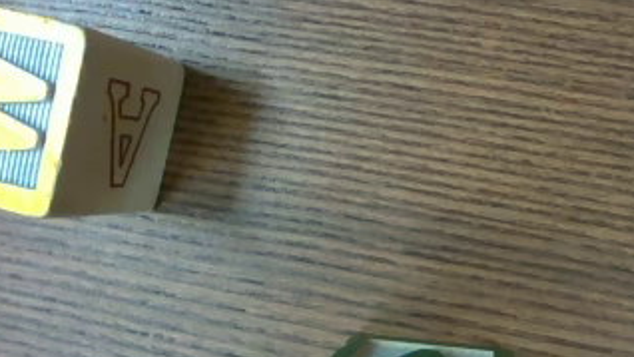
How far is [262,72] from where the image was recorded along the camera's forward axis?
0.417 ft

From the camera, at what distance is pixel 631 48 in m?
0.107

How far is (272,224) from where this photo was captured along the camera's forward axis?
0.414 feet

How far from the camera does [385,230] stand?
0.120 metres

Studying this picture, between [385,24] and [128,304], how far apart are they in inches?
2.93

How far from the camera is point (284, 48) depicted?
126mm

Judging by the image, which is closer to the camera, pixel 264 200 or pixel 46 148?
pixel 46 148

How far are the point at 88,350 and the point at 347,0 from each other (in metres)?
0.086

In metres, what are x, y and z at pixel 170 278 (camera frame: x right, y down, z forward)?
(-0.028, 0.020, 0.132)

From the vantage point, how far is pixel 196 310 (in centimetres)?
13.1

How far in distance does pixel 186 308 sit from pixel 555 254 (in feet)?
0.234

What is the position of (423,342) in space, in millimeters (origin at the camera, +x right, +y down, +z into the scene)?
(18, 28, 108)

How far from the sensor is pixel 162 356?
0.435ft

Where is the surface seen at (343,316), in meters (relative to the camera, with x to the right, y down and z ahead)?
(0.005, 0.026, 0.122)

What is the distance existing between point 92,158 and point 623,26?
9.3 cm

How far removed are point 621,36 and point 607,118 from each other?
1.5 centimetres

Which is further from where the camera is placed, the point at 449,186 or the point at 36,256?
the point at 36,256

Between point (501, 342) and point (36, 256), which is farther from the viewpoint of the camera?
point (36, 256)

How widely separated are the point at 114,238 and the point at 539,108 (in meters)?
0.086

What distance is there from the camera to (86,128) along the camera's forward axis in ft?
0.351

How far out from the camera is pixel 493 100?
0.115 meters
